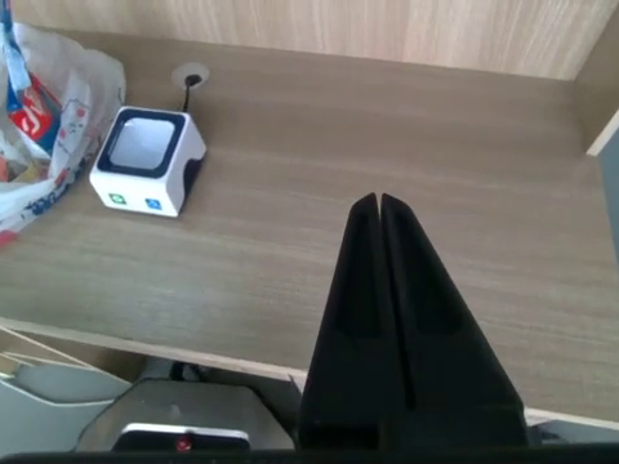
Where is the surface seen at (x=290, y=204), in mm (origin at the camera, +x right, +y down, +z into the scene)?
(-22, -35, 526)

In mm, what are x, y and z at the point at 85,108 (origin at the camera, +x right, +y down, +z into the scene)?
(-279, -155, 547)

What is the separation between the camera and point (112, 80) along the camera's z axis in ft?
1.964

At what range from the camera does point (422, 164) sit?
54.7 centimetres

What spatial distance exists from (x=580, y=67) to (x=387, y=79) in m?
0.280

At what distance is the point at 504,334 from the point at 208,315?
1.037 feet

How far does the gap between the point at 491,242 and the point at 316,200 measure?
218 millimetres

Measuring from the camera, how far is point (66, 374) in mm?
1160

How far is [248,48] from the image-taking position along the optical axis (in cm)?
68.1

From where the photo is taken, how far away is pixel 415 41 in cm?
60.7

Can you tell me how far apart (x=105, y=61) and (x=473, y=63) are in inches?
20.92

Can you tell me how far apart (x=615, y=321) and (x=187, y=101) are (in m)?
0.620

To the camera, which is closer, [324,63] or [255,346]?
[255,346]

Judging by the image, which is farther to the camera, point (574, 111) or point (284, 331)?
point (574, 111)

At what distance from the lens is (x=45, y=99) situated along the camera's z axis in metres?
0.502

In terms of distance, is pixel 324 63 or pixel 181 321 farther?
pixel 324 63

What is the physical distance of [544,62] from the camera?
0.587m

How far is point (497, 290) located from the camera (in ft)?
1.494

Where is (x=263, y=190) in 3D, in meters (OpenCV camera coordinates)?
(-0.056, -0.054, 0.539)

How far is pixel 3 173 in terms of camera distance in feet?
1.750

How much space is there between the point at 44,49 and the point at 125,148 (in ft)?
0.623
